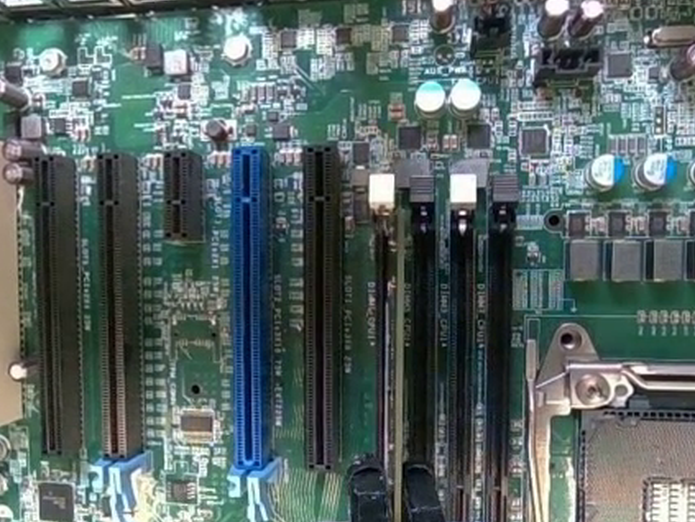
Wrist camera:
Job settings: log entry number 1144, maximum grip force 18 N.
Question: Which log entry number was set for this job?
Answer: The log entry number is 1144.

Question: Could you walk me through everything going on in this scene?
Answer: A green circuit board fills the view, with several long expansion slots on the left, one of them blue and the others black. Toward the middle are memory slots with white and black latches, with two dark gripper fingertips at the bottom edge around a thin upright board. A metal-framed processor socket sits at the lower right, and small capacitors and chips are scattered across the top.

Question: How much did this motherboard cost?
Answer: I can't tell the price from a photo.

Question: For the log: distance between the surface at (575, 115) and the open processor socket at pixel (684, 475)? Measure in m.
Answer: Just about 0.100m.

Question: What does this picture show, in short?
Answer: It shows a close view of a green computer motherboard with expansion slots, memory slots and part of a processor socket.

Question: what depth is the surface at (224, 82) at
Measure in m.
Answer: 0.191m.

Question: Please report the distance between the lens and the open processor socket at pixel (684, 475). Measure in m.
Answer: It's 0.169m away.

